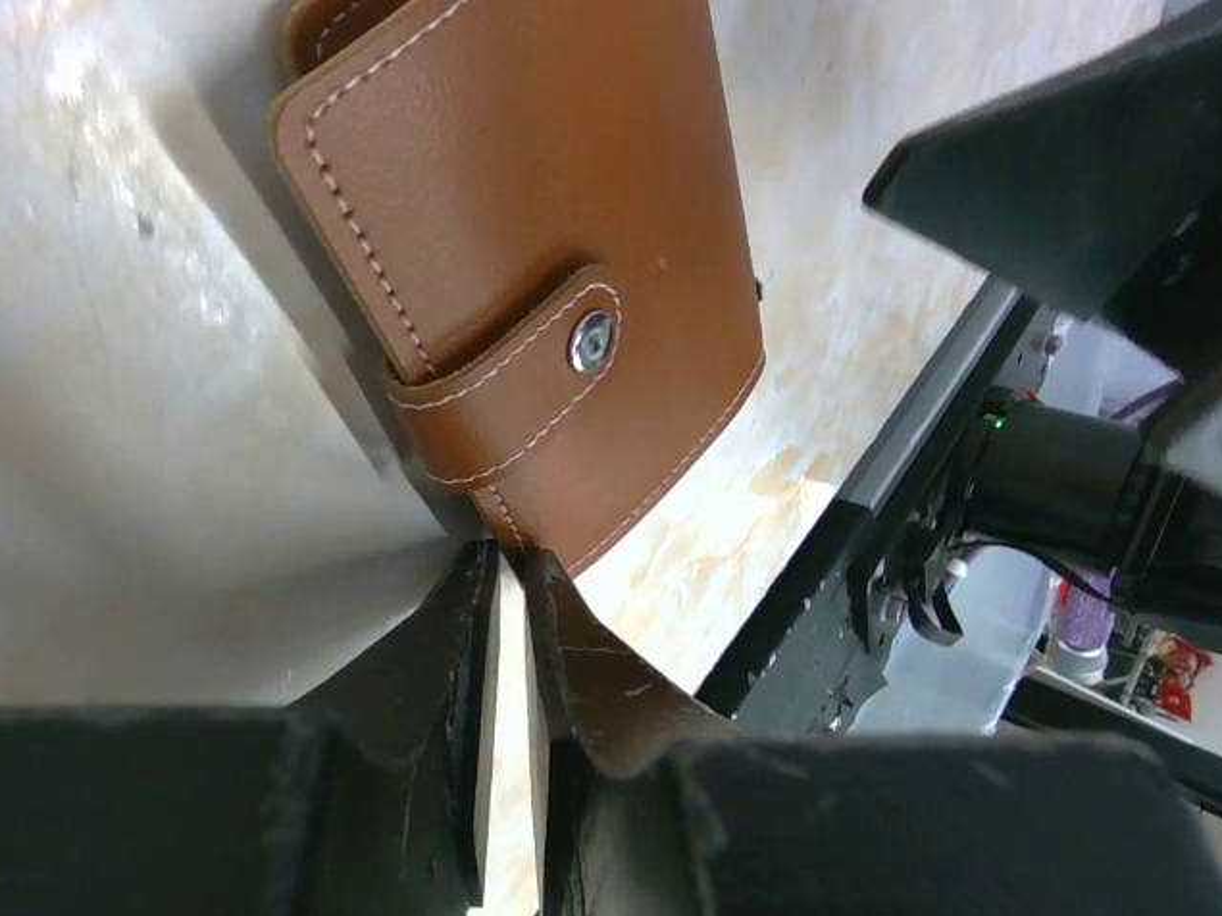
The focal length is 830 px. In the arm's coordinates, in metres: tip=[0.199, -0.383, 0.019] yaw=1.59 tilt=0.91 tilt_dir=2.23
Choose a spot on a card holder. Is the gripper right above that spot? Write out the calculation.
Card holder: at (499, 129)
Spot straight below the gripper: (504, 570)
Error right in the image: about -0.014 m
Error up in the image: about 0.073 m
Image right, in the arm's axes = (cos(yaw), sin(yaw)) = (cos(1.59), sin(1.59)) = (-0.019, 1.000)
Image up, in the arm's axes = (-sin(yaw), cos(yaw)) = (-1.000, -0.019)
Move = error right * image right + error up * image up = -0.014 * (-0.019, 1.000) + 0.073 * (-1.000, -0.019) = (-0.073, -0.015) m
New position = tip + move = (0.199, -0.383) + (-0.073, -0.015) = (0.126, -0.398) m
Length of the move = sqrt((-0.073)^2 + (-0.015)^2) = 0.075 m
Lined up (within 0.02 m)? 0.075 >= 0.02, so no
